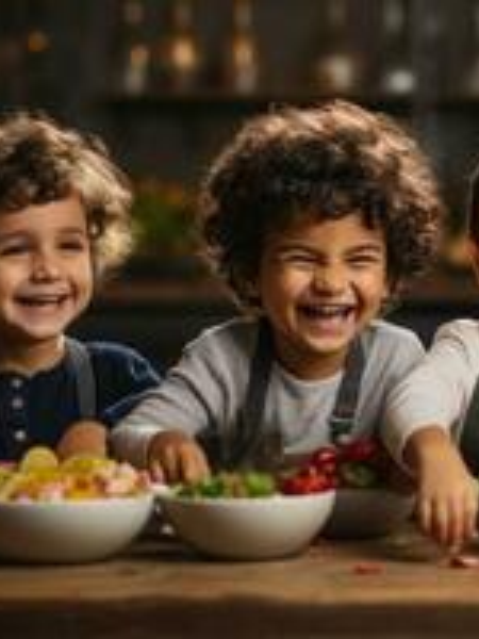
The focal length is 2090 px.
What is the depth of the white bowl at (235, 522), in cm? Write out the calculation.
Opposite edges: (159, 509), (332, 508)
Real span: about 18.9 cm
Span in the image = sqrt((332 - 159)^2 + (509 - 508)^2) = 173 px
Distance = focal length * real span / span in the image = 2090 * 18.9 / 173 = 228.3 cm
